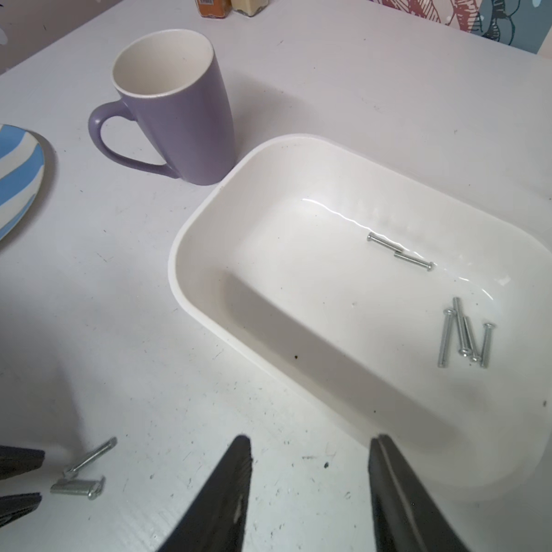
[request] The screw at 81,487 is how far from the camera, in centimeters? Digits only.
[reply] 21.0
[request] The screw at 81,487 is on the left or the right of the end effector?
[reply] left
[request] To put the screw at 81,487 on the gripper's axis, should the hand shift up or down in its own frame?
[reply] down
